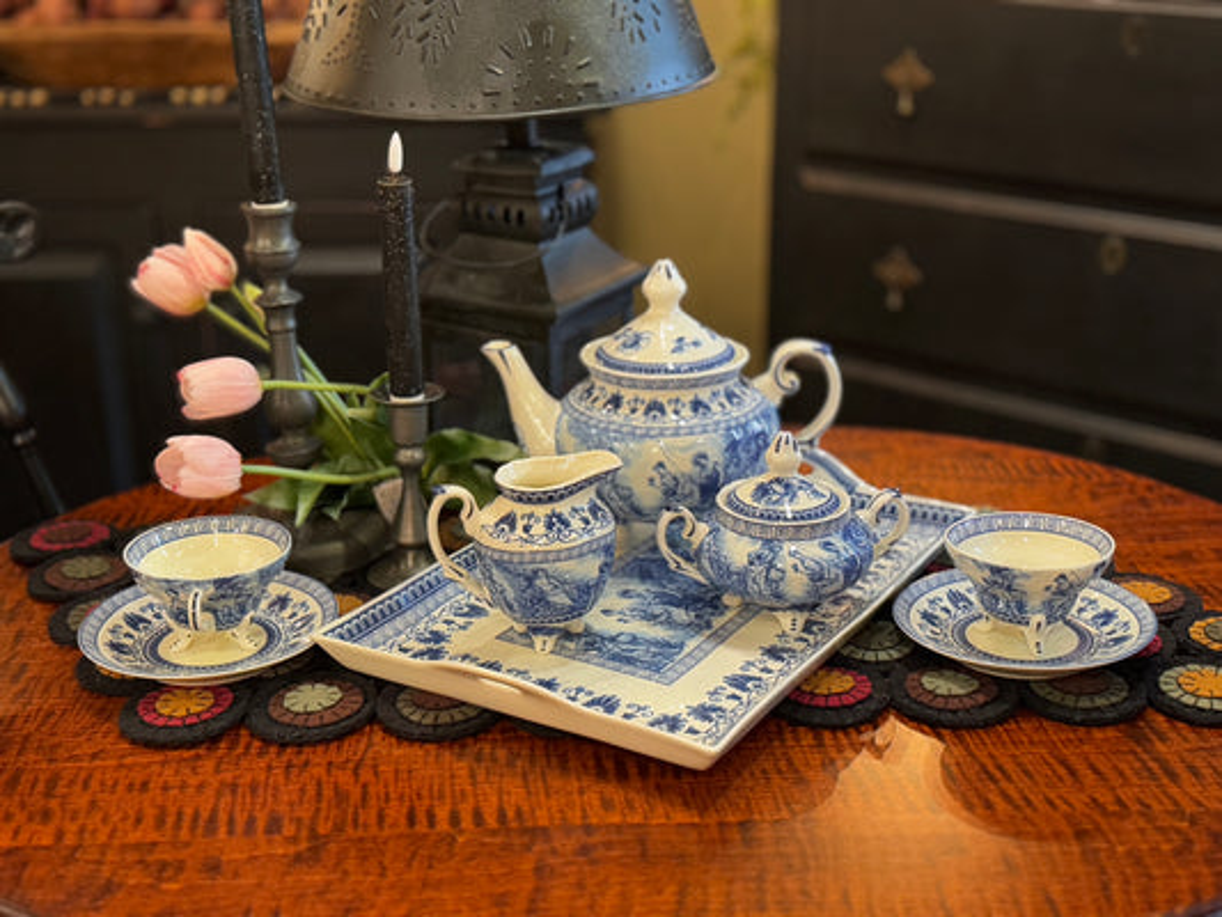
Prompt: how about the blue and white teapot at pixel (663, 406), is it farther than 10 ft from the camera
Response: no

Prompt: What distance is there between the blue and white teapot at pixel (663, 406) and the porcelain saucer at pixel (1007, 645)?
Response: approximately 0.9 ft

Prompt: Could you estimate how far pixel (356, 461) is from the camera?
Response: approximately 5.3 ft

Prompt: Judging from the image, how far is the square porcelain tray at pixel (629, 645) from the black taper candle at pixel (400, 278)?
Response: approximately 0.9 ft

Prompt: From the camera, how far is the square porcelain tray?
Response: approximately 4.7 ft

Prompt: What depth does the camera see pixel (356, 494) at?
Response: approximately 5.2 ft

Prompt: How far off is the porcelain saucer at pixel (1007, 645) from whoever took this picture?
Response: approximately 4.7 ft

